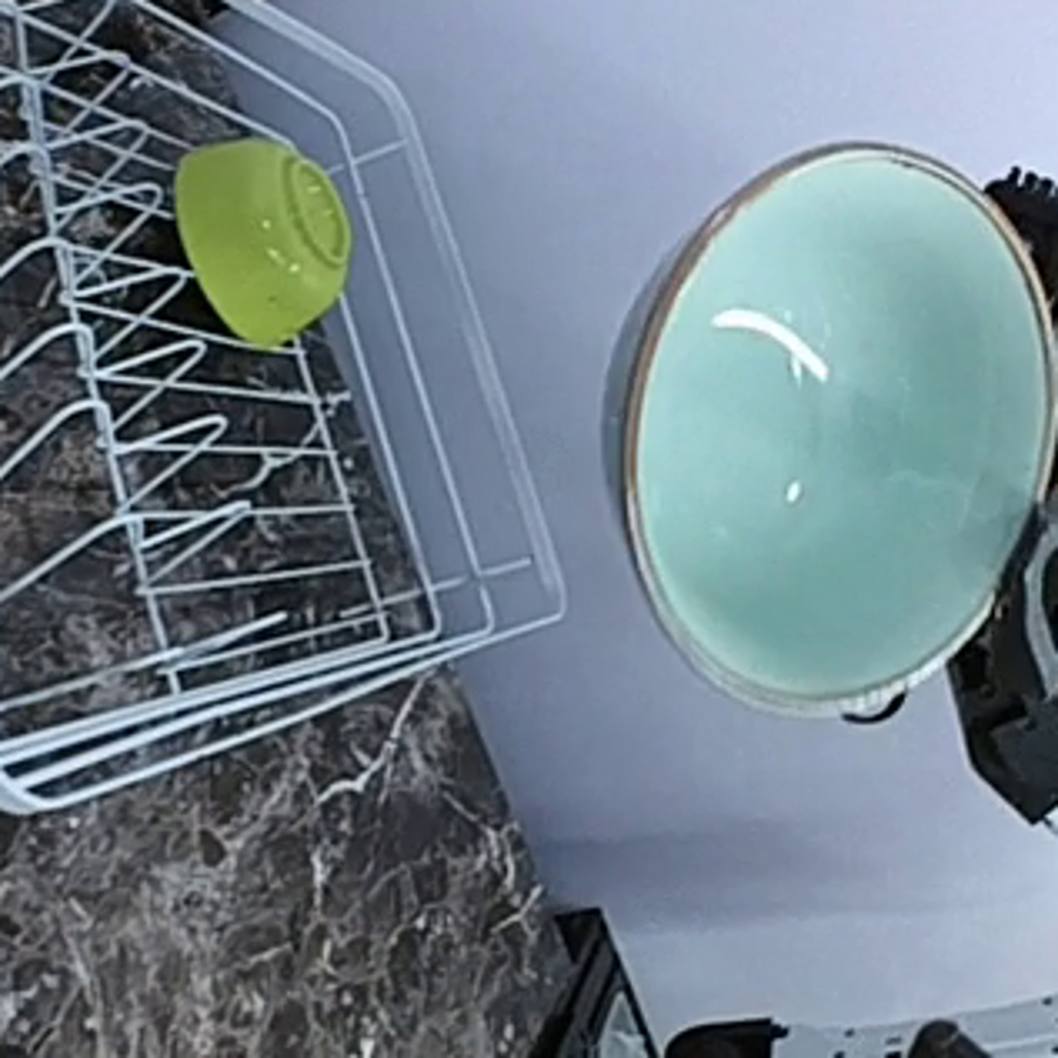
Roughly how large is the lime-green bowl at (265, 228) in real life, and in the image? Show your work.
Real span ≈ 10.1 cm
Edge pixels: (225, 144), (309, 326)
Span in pixels = sqrt((309 - 225)^2 + (326 - 144)^2) = 200 px
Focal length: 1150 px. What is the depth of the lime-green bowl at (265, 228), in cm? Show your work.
Depth = focal length * real span / span in pixels = 1150 * 10.1 / 200 = 58.1 cm
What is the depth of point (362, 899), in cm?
53.5
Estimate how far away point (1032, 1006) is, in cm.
50.9
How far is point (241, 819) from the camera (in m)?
0.473
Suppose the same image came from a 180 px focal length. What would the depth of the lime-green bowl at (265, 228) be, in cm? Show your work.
Depth = focal length * real span / span in pixels = 180 * 10.1 / 200 = 9.1 cm
